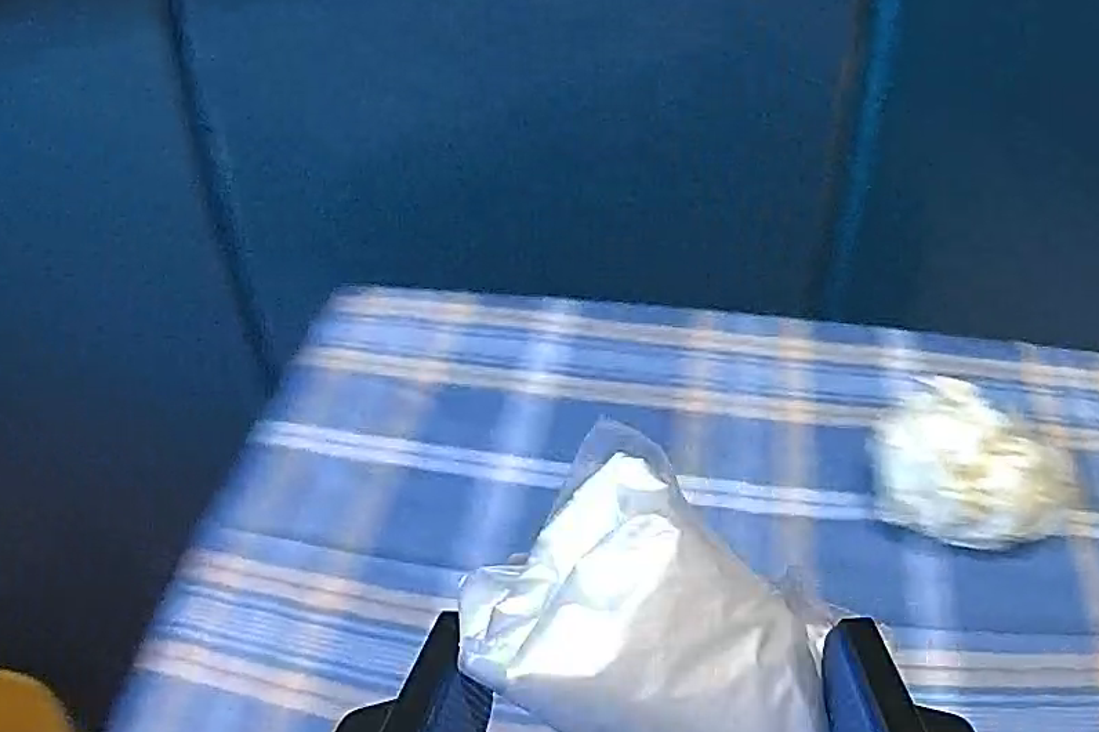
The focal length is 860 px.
0.11 meters of clearance, enough for the crumpled paper ball? Return a boolean.

true

The white plastic bag at (668,656) — depth?

0.102 meters.

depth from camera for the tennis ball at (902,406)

I can't answer that: there isn't a tennis ball in the photo.

